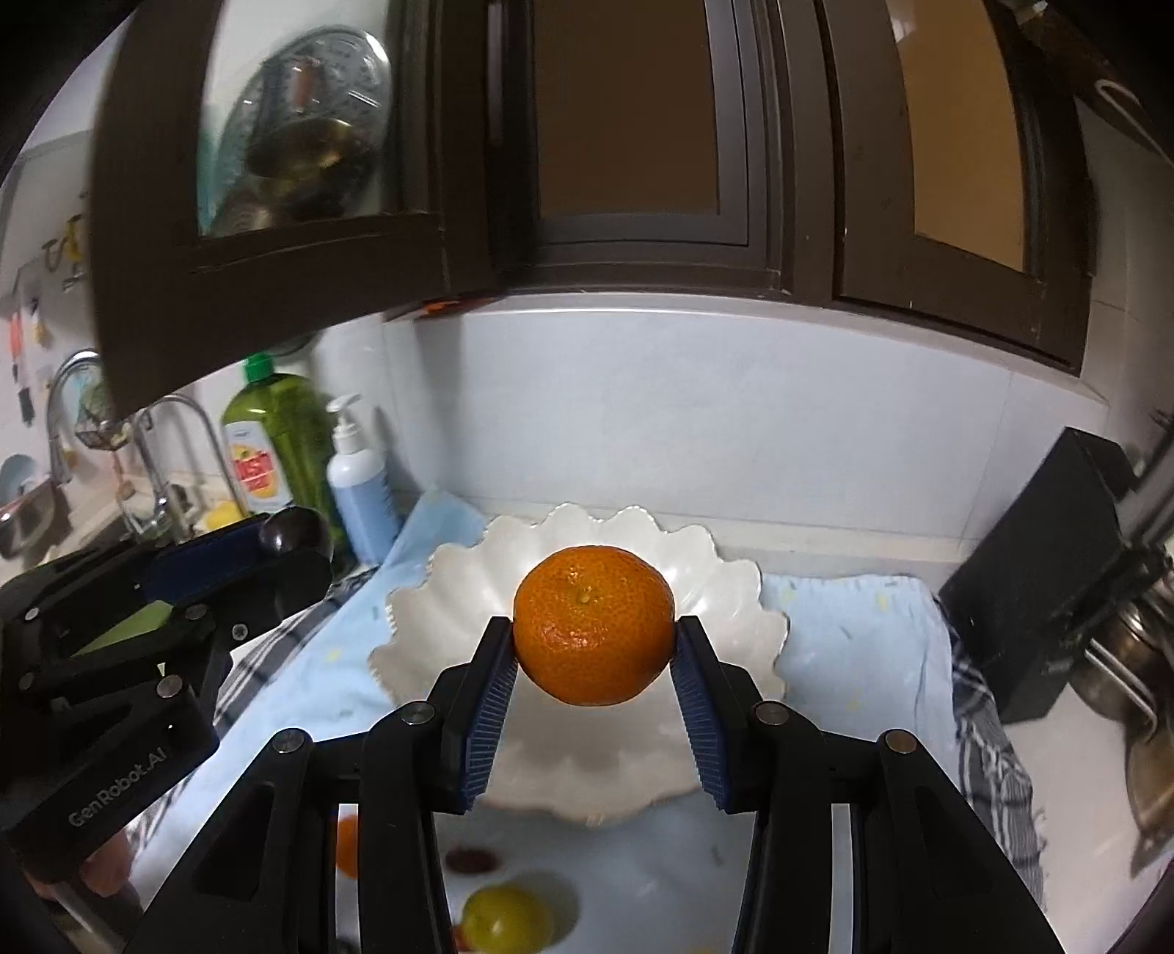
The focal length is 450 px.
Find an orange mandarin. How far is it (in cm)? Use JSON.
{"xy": [593, 624], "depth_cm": 10.3}
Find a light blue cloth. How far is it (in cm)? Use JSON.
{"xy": [852, 639], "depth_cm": 32.5}
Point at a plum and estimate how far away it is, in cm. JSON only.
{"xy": [290, 533], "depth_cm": 11.9}
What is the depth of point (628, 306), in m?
0.332
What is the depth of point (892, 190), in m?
0.264
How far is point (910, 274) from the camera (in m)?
0.301
